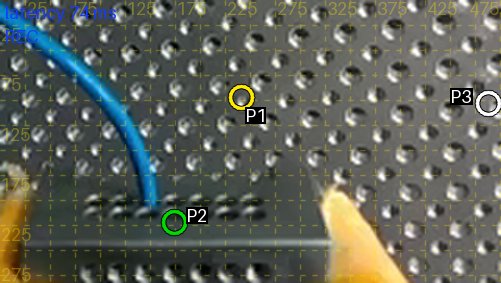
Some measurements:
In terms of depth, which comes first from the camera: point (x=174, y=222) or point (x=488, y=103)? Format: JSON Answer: {"answer": "point (x=174, y=222)"}
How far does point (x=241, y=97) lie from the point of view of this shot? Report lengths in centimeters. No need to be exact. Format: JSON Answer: {"answer_cm": 40}
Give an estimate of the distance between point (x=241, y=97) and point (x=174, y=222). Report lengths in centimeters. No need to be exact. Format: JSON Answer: {"answer_cm": 29}
